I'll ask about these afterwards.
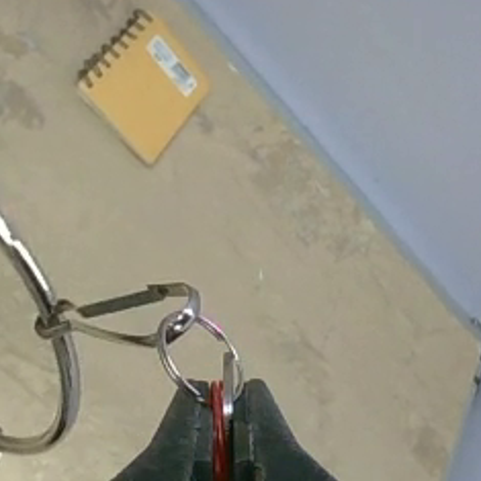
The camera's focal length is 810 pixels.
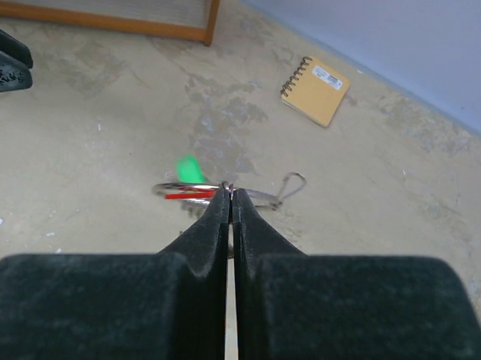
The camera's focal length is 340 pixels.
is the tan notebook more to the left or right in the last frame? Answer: Right
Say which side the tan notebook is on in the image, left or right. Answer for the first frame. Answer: Left
